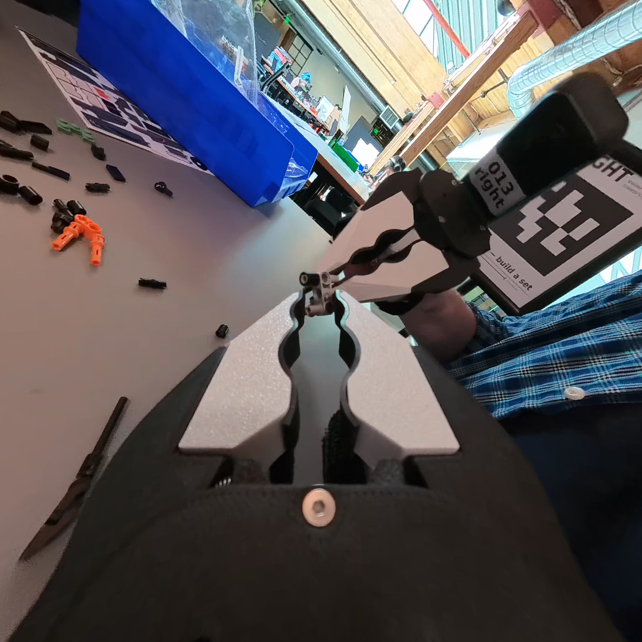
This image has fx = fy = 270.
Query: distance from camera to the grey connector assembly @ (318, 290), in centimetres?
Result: Its depth is about 14.2 centimetres.
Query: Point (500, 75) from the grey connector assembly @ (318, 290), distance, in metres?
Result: About 5.726 metres, straight-line.
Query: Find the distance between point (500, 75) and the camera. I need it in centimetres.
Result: It's 386.7 centimetres away.
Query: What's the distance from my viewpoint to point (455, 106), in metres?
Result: Estimated at 3.157 metres.
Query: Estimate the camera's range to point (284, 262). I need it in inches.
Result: The camera is 13.9 inches from point (284, 262).
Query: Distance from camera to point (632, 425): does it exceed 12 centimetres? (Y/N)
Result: Y.
